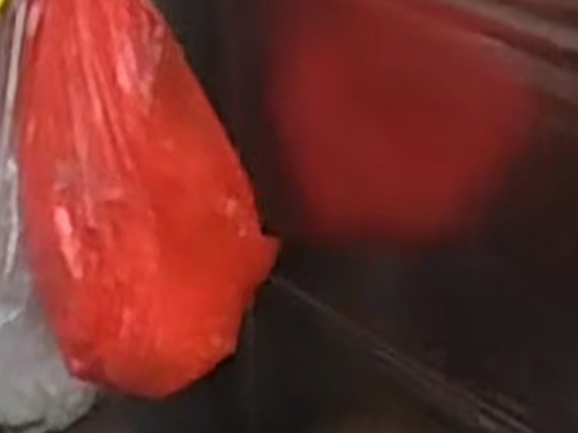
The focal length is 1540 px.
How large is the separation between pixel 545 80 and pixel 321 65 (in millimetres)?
161

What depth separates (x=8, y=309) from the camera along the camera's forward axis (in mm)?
946

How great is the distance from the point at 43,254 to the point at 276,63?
0.719 feet

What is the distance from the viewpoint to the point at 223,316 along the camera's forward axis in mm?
1007

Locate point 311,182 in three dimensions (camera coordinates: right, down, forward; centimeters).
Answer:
(1.7, -2.6, 117.2)

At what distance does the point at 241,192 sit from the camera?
3.360 ft

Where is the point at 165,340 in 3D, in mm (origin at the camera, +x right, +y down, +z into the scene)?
(-77, 77, 966)

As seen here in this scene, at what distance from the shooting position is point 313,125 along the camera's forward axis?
1.091 metres

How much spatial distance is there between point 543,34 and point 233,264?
280 mm

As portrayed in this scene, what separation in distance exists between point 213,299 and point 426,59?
0.699 feet

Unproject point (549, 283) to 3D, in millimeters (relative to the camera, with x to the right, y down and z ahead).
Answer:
(218, 56, 1282)

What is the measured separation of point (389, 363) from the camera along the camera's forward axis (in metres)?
1.112

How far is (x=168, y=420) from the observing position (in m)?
1.153

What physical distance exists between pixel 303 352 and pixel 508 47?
326 mm

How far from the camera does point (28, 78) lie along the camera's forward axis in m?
0.923

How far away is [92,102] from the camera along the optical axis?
0.913 metres

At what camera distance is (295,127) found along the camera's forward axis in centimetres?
110.6

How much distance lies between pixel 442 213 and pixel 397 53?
27.3 cm
